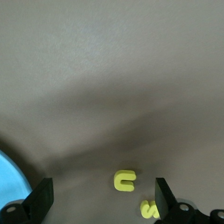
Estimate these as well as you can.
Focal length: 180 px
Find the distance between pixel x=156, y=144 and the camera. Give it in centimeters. 20.6
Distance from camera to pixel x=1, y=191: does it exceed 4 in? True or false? True.
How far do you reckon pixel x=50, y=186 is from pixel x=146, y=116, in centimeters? 11.7
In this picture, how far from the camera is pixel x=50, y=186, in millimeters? 147
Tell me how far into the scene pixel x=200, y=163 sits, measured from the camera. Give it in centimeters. 21.5
